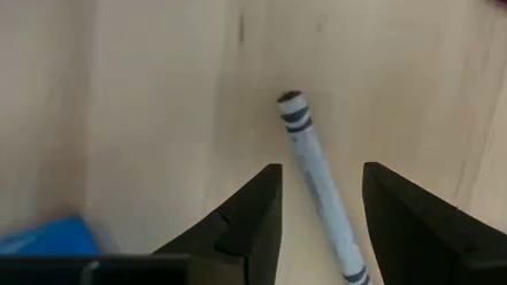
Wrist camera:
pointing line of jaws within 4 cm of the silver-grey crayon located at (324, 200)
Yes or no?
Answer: Yes
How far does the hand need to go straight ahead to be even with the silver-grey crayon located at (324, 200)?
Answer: 1.3 cm
